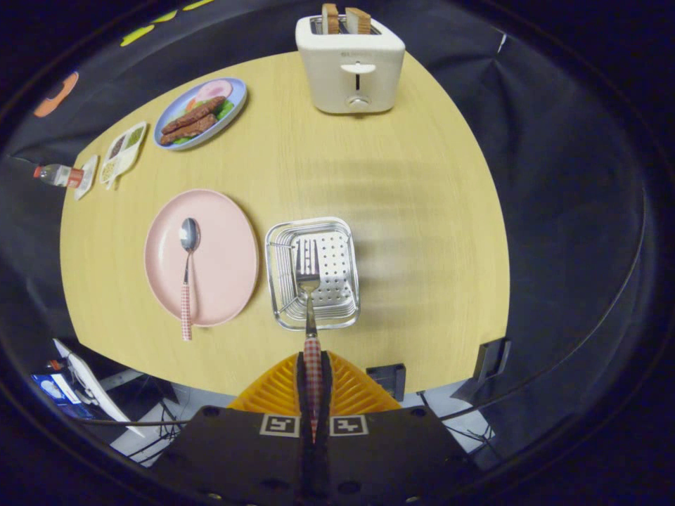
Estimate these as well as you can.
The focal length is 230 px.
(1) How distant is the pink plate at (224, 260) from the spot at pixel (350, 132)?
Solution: 28.1 centimeters.
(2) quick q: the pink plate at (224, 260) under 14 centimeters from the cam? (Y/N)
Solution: N.
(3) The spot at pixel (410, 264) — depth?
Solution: 28.7 centimeters.
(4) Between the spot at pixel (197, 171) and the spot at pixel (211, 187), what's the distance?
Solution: 5.1 centimeters.
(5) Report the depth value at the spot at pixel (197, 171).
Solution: 29.4 centimeters.
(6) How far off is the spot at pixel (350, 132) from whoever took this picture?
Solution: 29.4 centimeters.
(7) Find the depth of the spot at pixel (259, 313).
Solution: 28.4 centimeters.
